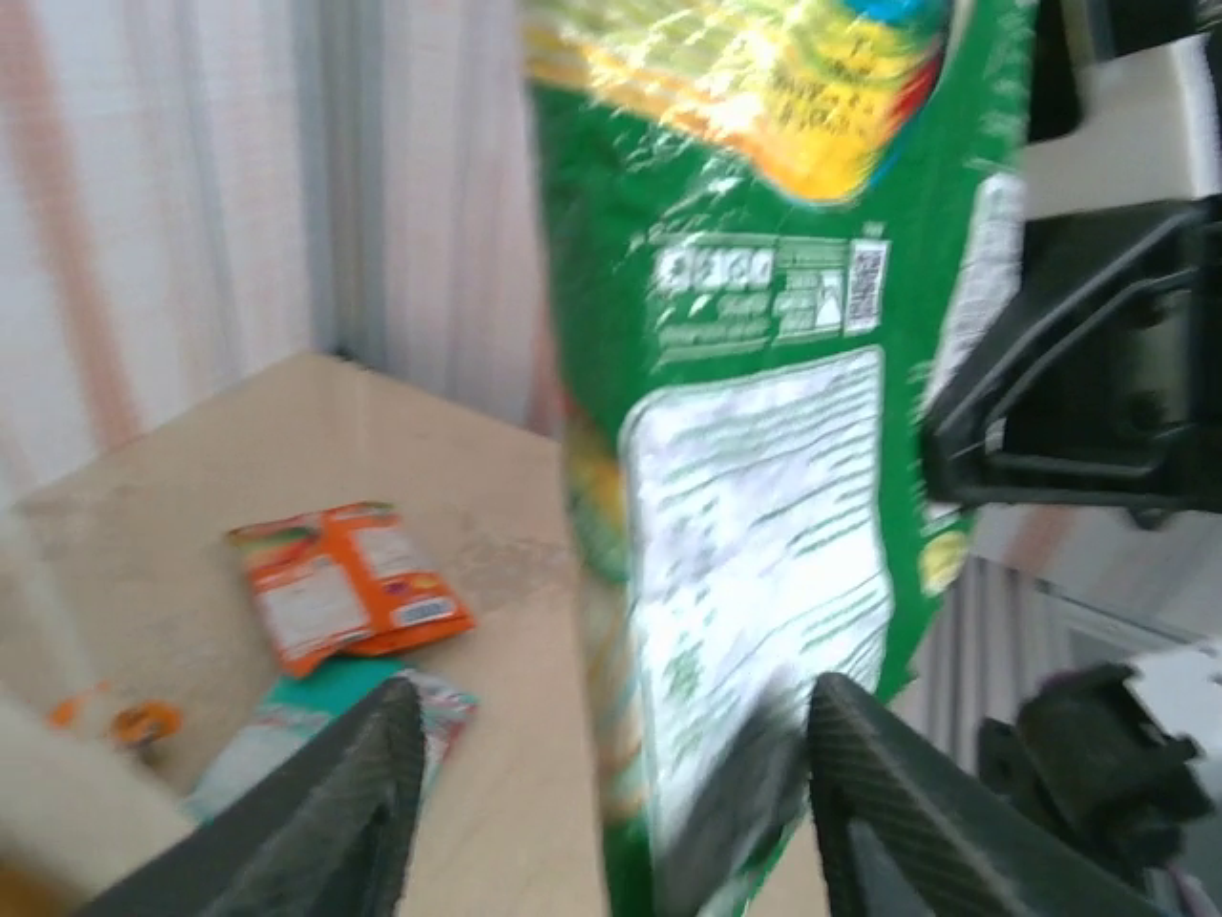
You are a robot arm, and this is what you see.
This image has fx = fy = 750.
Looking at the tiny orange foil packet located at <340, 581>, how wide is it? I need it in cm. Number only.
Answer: 12.4
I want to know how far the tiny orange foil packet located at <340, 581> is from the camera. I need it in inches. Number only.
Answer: 21.5
